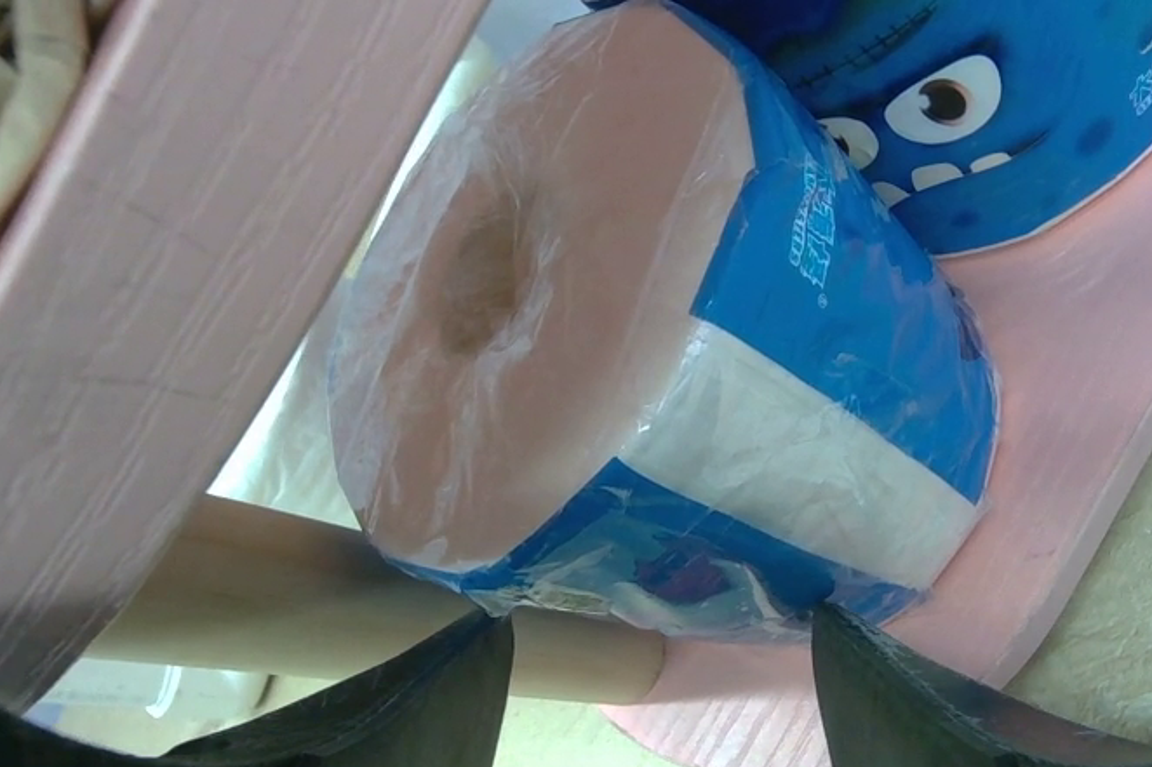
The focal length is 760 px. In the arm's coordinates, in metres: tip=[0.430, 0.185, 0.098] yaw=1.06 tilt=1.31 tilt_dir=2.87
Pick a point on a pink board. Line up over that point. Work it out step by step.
Pink board: pixel (1102, 300)
Going straight down, the gripper lands at: (655, 613)
Gap right in the image ≈ 0.084 m
Gap up in the image ≈ 0.065 m
Image right, in the arm's axes = (cos(yaw), sin(yaw)) = (cos(1.06), sin(1.06)) = (0.489, 0.872)
Image up, in the arm's axes = (-sin(yaw), cos(yaw)) = (-0.872, 0.489)
Move = gap right × image right + gap up × image up = 0.084 × (0.489, 0.872) + 0.065 × (-0.872, 0.489) = (-0.016, 0.105) m
Target = tip + move = (0.430, 0.185) + (-0.016, 0.105) = (0.414, 0.290) m
Distance to move = √((-0.016)² + 0.105²) = 0.106 m
Already lined up (within 0.02 m)? 0.106 ≥ 0.02, so no
